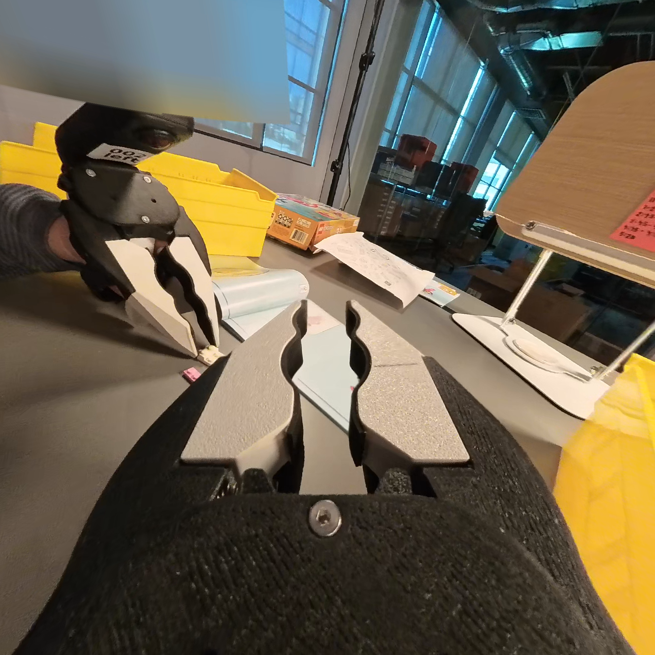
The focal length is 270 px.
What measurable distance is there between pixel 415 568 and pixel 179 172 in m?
0.613

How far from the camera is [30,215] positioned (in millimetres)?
214

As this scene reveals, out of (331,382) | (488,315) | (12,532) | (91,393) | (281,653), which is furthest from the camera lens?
(488,315)

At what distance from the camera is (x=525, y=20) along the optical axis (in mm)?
3032

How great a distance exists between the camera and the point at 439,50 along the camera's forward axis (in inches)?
145.31

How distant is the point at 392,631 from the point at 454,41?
5686 millimetres

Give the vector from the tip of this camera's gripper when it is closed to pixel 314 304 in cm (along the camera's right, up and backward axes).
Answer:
(-1.8, 1.7, -21.2)

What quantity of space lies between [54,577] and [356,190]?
4.062m

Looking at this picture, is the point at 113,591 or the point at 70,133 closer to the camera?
the point at 113,591

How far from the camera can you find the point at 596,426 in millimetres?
208

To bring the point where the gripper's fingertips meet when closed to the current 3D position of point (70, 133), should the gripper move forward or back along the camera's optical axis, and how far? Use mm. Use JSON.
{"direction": "forward", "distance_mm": 37}

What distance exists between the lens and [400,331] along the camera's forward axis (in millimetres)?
374

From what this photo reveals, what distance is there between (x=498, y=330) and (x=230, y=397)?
506 mm

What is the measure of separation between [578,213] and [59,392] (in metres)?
0.570

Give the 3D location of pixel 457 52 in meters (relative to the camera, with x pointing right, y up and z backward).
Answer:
(1.842, 3.880, -3.880)

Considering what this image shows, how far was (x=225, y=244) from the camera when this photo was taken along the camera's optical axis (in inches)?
16.48

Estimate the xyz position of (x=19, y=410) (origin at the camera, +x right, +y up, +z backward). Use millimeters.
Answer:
(-178, -48, -159)

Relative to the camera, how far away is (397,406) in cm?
7.7

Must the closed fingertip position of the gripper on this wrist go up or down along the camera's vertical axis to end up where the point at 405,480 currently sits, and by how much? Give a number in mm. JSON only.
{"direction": "down", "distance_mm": 46}

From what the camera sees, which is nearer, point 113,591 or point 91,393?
point 113,591

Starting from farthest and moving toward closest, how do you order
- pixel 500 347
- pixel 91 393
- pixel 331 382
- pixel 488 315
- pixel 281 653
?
pixel 488 315
pixel 500 347
pixel 331 382
pixel 91 393
pixel 281 653

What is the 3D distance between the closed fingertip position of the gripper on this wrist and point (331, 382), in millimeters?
115

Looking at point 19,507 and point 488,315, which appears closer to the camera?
point 19,507

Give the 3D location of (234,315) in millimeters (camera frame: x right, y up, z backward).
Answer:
(-98, 13, -291)

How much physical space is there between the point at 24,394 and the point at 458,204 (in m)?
4.191

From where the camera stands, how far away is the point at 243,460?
0.064 m

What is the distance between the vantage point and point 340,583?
43 millimetres
